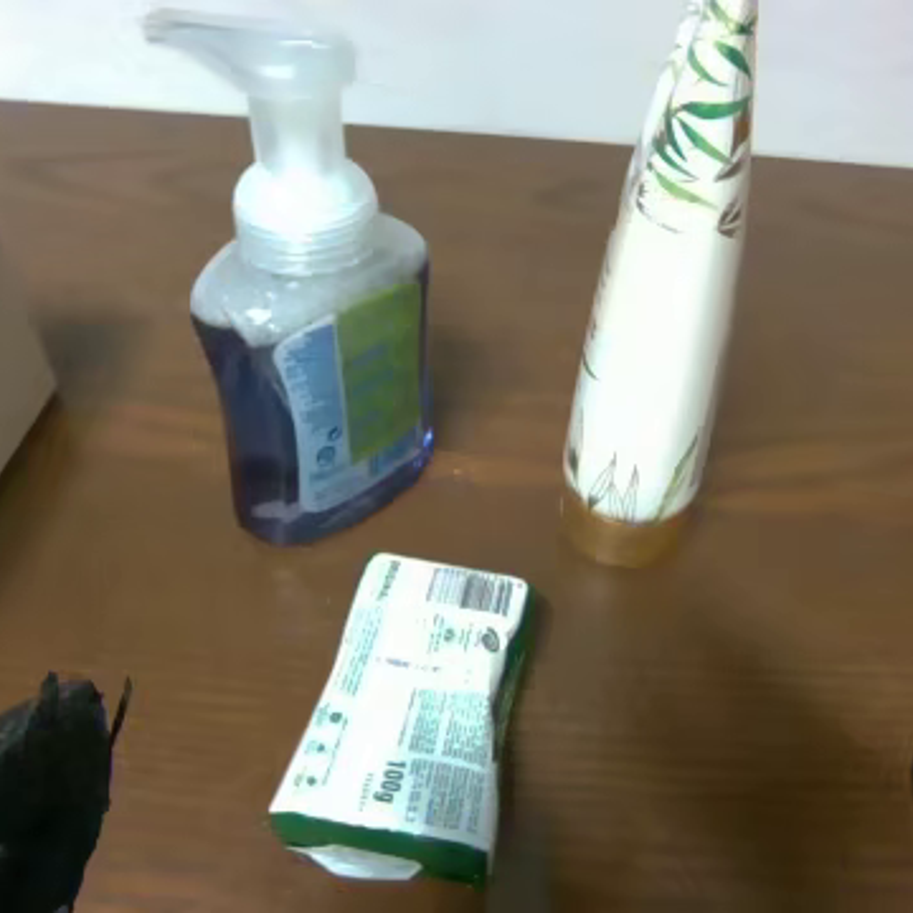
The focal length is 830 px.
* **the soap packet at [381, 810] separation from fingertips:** 120 millimetres.
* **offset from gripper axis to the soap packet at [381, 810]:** Left: 31 millimetres, down: 91 millimetres.
